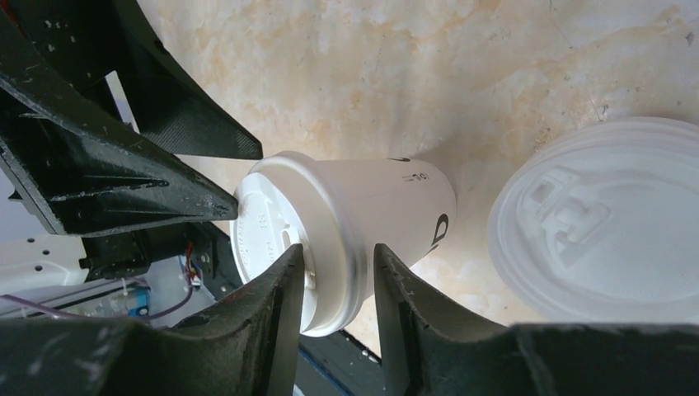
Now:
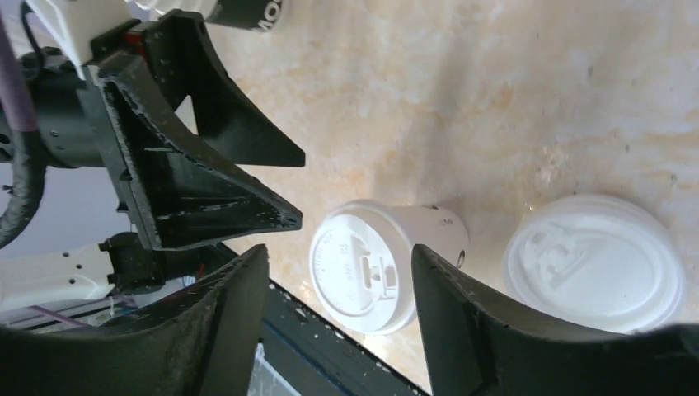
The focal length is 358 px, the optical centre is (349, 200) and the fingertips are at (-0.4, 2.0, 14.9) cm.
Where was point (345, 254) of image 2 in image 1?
[265, 228]
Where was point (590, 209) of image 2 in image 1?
[620, 142]
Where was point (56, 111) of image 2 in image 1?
out of view
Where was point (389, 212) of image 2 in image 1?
[312, 168]
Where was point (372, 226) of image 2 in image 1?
[285, 187]
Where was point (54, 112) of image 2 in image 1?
out of view
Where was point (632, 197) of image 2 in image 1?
[696, 116]
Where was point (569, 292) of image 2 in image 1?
[591, 270]
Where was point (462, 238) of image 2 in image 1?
[445, 198]
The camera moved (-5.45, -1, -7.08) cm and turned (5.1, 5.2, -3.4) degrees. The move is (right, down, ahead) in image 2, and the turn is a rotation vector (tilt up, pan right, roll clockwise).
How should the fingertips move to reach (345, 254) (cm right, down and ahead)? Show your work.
Same point in image 1: (265, 228)
Lens distortion: small
Without the rotation = (265, 228) rotated by (-5.1, -5.2, 3.4) degrees = (226, 255)
Disparity in x = 226 − 345 = -119 px
Pixels from centre = 226 − 349 = -123 px
Depth = (focal length × move right − pixels from centre × move ahead) / disparity = (358 × (-5.45) − (-123) × (-7.08)) / (-119) = (-1951.1 − 870.84) / (-119) = -2821.94 / (-119) = 23.7 cm
Right of the camera = (x − centre x) × depth / focal length = (345 − 349) × 23.7 / 358 = -0.3 cm
Down from the camera = (y − centre y) × depth / focal length = (254 − 200) × 23.7 / 358 = 3.6 cm
Offset = (right, down, depth) − fingertips = (-0.3, 3.6, 23.7) − (-0.4, 2.0, 14.9) = (0.1, 1.6, 8.8) cm
Between the fingers? no
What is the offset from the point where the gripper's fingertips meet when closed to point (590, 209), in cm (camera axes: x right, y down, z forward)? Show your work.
Same point in image 1: (620, 142)
Lens distortion: small
Without the rotation = (620, 142) rotated by (-5.1, -5.2, 3.4) degrees = (572, 191)
Disparity in x = 572 − 590 = -18 px
Pixels from centre = 572 − 349 = 223 px
Depth = (focal length × move right − pixels from centre × move ahead) / disparity = (358 × (-5.45) − 223 × (-7.08)) / (-18) = (-1951.1 − (-1578.84)) / (-18) = -372.26 / (-18) = 20.7 cm
Right of the camera ≈ 14.1 cm
Down from the camera ≈ 0.6 cm
Offset = (right, down, depth) − fingertips = (14.1, 0.6, 20.7) − (-0.4, 2.0, 14.9) = (14.5, -1.4, 5.8) cm
Between the fingers? no
